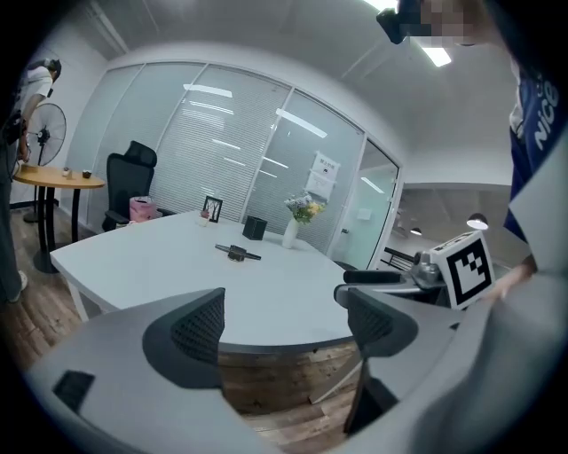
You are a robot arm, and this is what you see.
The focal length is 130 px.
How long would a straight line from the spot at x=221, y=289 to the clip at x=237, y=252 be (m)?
0.365m

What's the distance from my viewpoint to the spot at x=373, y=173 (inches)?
The depth is 67.1in.

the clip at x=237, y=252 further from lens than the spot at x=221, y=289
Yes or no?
Yes.

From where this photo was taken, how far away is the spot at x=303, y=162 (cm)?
133.8cm, roughly.

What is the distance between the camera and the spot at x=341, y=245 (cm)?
About 180.1cm.

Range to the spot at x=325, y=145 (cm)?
Somewhere near 136.3cm.

